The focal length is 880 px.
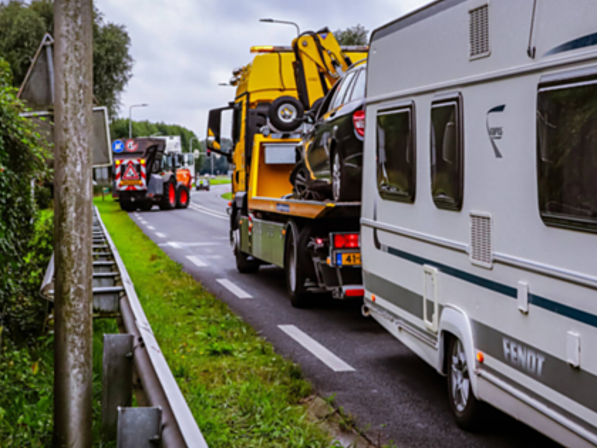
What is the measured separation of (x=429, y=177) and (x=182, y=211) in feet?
114

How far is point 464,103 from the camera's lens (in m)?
5.76

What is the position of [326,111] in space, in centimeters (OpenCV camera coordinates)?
(37, -151, 1187)

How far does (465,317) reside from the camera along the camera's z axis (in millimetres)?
5785

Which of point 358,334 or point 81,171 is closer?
point 81,171

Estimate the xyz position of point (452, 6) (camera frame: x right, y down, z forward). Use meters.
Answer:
(1.07, -1.51, 6.02)

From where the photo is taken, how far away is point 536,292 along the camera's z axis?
4743 mm

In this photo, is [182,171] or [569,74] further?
[182,171]

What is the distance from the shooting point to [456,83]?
19.3 feet

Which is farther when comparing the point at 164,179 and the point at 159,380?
the point at 164,179

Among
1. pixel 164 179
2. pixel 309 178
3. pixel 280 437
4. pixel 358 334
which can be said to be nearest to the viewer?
pixel 280 437

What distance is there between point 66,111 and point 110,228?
876 inches

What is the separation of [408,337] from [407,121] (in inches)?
68.7

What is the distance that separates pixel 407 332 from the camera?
7.15 meters

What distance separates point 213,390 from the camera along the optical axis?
6887 millimetres

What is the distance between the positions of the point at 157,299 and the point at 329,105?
11.1 ft

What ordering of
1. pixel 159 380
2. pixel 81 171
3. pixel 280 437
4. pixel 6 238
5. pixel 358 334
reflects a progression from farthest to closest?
pixel 358 334 → pixel 6 238 → pixel 280 437 → pixel 81 171 → pixel 159 380

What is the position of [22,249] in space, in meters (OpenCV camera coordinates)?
(-2.98, 0.27, 9.88)

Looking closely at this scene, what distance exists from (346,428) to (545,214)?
94.1 inches

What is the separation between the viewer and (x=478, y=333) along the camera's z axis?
560cm

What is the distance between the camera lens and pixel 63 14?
4444 millimetres

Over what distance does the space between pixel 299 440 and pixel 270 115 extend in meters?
8.71

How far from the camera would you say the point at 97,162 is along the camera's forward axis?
1195 cm
